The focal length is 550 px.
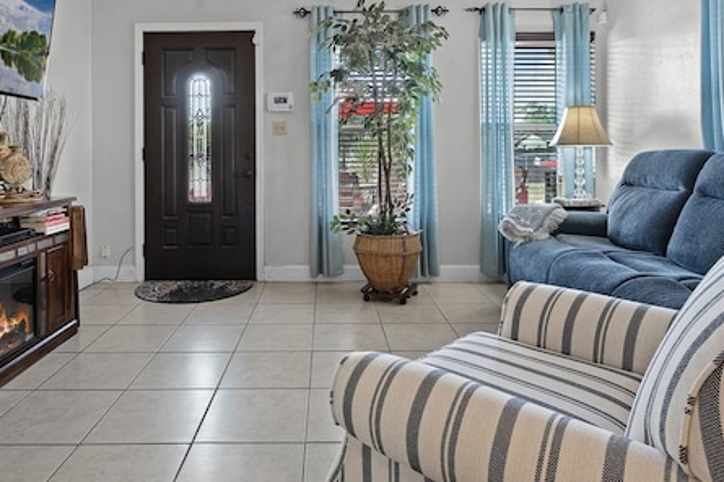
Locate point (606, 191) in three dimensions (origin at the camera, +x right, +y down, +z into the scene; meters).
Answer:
(2.03, -0.43, 4.77)

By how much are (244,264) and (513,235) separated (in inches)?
90.7

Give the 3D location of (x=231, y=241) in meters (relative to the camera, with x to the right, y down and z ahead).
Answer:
(-1.14, 0.00, 4.73)

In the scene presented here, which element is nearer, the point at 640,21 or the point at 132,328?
the point at 132,328

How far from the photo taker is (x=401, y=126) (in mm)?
4127

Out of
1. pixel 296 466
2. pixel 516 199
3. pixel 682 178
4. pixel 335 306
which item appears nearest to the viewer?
pixel 296 466

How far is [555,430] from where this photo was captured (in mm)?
875

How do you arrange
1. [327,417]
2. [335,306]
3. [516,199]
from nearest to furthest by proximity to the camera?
1. [327,417]
2. [335,306]
3. [516,199]

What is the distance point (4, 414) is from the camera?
7.43ft

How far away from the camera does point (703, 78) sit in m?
3.36

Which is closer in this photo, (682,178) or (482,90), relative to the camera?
(682,178)

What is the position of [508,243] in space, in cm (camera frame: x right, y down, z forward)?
(103, 1, 402)

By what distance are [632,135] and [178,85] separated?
372 centimetres

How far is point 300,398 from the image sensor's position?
8.16 ft

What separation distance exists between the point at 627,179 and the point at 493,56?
61.5 inches

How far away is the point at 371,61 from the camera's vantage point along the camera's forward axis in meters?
4.00

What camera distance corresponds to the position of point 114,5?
4.47 metres

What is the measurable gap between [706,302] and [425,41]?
343 cm

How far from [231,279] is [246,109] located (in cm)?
148

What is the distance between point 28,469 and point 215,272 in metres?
2.92

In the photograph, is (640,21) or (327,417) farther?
(640,21)

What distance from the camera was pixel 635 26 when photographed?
4272 millimetres

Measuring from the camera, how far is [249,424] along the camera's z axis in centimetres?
224
